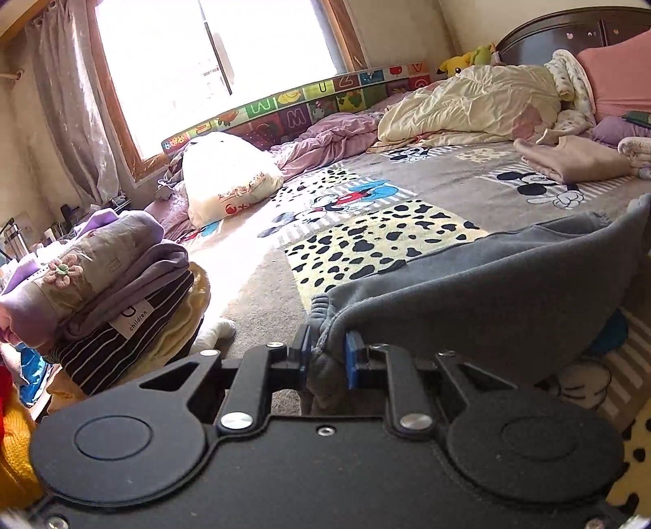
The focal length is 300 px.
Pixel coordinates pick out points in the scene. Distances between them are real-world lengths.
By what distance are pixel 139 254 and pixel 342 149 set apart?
1157mm

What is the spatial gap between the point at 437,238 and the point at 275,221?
48.7 centimetres

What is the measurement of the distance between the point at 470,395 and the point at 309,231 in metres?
0.595

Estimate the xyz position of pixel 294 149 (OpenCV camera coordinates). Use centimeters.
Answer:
(-14.4, -50.1, 128.7)

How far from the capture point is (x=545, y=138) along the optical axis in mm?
700

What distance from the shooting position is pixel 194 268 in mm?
370

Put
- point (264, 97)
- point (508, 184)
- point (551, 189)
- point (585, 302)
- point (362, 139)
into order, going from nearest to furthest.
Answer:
point (585, 302) < point (551, 189) < point (508, 184) < point (362, 139) < point (264, 97)

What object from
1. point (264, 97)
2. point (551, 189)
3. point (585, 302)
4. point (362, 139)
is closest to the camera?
point (585, 302)

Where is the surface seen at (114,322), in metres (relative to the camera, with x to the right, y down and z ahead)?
(-0.216, 0.062, 0.249)

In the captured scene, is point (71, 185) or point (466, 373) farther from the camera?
point (71, 185)

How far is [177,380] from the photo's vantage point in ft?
0.256

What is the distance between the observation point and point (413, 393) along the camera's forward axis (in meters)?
0.070

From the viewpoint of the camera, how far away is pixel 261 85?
156.2 centimetres

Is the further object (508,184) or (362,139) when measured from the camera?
(362,139)

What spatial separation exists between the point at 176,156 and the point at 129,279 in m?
1.368

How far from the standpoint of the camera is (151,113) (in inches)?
56.67

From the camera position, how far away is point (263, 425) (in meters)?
0.060

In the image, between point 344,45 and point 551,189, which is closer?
point 551,189

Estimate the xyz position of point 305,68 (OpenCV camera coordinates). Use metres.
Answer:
(-0.131, -1.186, 1.589)

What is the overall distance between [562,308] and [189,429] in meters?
0.197

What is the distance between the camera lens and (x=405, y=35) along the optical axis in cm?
151.8

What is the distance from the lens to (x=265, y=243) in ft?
2.249

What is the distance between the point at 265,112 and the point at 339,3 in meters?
0.877
